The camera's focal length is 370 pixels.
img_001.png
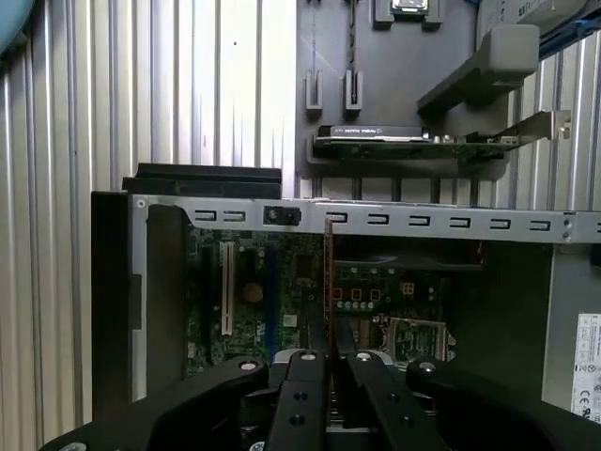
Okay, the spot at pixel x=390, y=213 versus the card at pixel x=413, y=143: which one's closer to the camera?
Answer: spot at pixel x=390, y=213
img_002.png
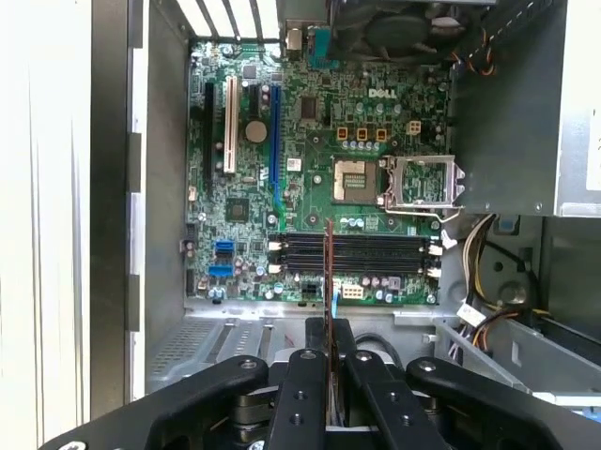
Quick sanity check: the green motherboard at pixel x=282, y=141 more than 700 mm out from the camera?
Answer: No.
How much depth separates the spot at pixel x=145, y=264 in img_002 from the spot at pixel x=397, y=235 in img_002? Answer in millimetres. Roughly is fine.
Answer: 152
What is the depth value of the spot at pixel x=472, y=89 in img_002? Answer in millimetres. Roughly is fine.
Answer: 325
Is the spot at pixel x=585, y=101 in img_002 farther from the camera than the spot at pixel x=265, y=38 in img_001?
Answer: No.
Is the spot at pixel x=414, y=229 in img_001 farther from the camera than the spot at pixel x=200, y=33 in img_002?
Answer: No.
